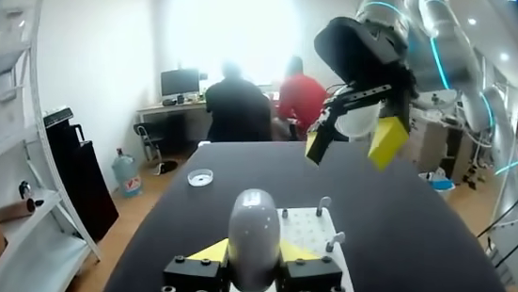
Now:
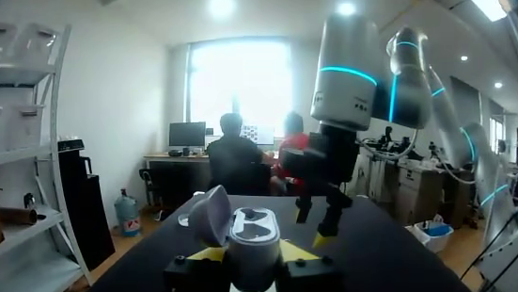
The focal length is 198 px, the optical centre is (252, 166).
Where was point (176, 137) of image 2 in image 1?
[168, 85]
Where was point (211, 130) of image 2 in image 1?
[205, 75]
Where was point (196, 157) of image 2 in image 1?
[191, 104]
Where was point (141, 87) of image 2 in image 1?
[127, 41]
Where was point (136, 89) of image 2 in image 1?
[122, 43]
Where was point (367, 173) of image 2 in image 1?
hidden
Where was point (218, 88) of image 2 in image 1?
[209, 31]
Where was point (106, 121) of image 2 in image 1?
[93, 82]
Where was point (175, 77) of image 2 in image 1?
[162, 26]
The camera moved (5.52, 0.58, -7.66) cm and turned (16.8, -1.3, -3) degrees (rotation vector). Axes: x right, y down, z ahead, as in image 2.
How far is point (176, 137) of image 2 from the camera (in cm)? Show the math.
Same point in image 1: (168, 85)
Lens distortion: too large to triangulate
Depth by eye ≈ 267.6 cm
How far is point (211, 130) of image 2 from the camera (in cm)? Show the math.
Same point in image 1: (205, 75)
Lens distortion: too large to triangulate
Depth by eye ≈ 286.8 cm
